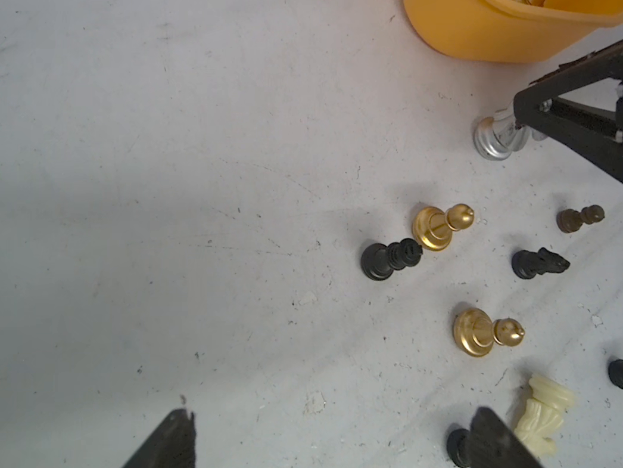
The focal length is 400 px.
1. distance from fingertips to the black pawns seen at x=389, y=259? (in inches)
Something like 4.4 inches.
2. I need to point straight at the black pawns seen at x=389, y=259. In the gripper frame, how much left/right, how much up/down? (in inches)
Shift 1.3 inches to the right and 1.1 inches down.
